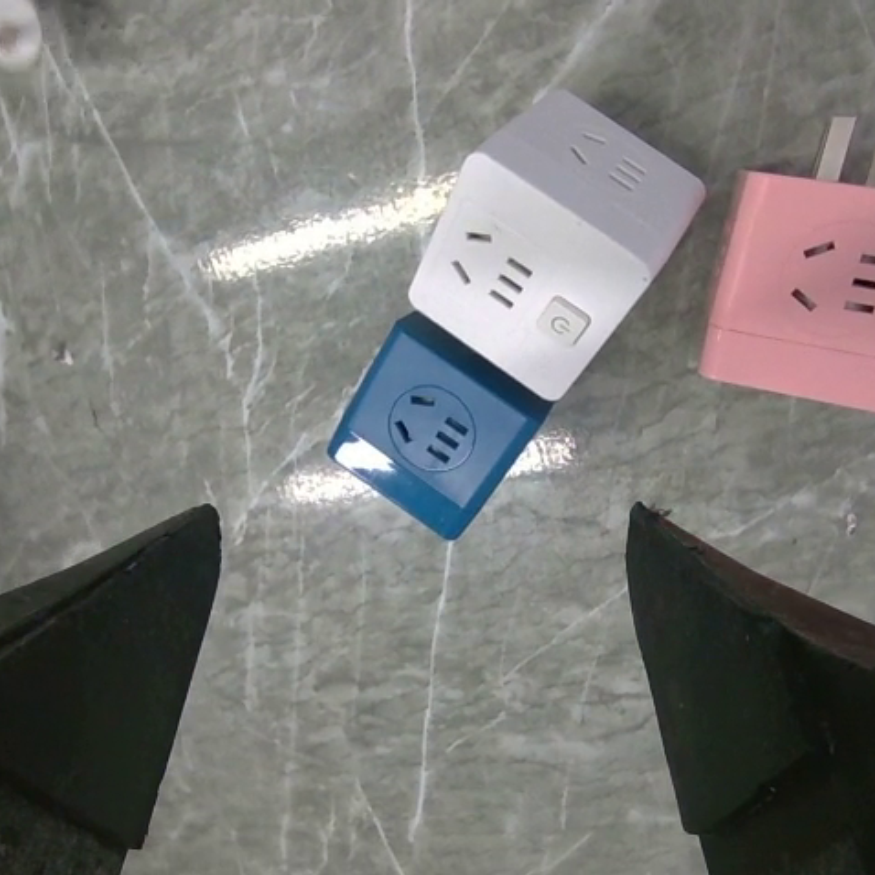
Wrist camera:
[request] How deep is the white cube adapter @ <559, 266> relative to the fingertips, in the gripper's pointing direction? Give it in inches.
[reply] 3.1 inches
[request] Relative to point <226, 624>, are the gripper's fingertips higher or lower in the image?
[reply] Higher
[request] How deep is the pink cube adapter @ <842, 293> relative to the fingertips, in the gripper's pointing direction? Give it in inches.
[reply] 2.8 inches
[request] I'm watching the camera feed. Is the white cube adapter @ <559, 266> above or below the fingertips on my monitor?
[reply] Above
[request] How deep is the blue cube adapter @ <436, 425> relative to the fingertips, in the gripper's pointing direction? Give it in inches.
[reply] 3.1 inches
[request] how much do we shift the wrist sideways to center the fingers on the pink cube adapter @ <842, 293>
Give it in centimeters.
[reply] Right: 11.2 centimeters
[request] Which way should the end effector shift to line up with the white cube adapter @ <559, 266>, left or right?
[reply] Right
